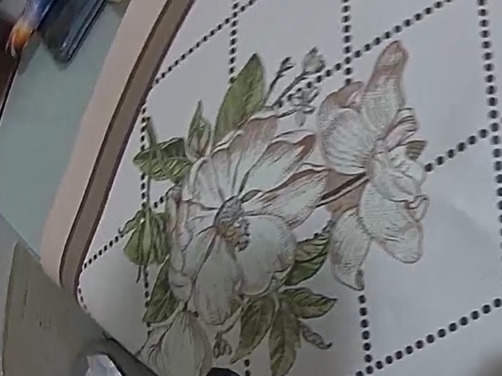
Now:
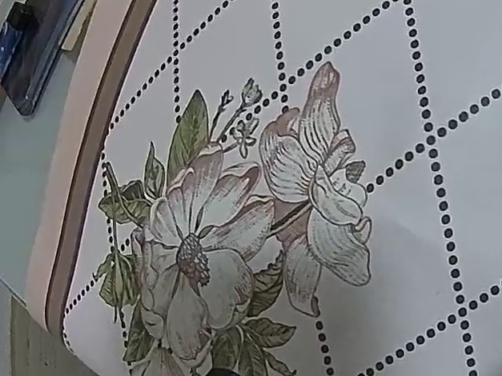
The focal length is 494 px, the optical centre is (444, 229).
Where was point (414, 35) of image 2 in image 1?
[485, 25]
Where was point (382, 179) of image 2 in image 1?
[442, 160]
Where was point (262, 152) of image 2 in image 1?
[320, 121]
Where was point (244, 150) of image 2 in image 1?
[301, 117]
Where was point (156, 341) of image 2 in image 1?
[182, 303]
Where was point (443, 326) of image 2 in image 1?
[488, 309]
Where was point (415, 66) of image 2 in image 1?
[484, 54]
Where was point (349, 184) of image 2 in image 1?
[408, 161]
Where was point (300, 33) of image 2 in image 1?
[370, 9]
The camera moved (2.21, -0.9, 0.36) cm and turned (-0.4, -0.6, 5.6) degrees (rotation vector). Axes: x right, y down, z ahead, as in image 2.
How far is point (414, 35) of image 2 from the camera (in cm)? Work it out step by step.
Same point in image 1: (485, 25)
Lens distortion: too large to triangulate
Estimated depth: about 18.1 cm
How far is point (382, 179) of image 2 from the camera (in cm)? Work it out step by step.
Same point in image 1: (442, 160)
Lens distortion: small
Without the rotation = (442, 160) rotated by (0.4, 0.6, -5.6) degrees = (440, 157)
Disparity in x = 440 - 382 = 58 px
Pixels from centre = 440 - 444 = -4 px
Depth = (focal length * move right - pixels from centre * move ahead) / disparity = (494 * 2.21 - (-4) * 0.36) / 58 = (1091.74 - (-1.44)) / 58 = 1093.18 / 58 = 18.8 cm
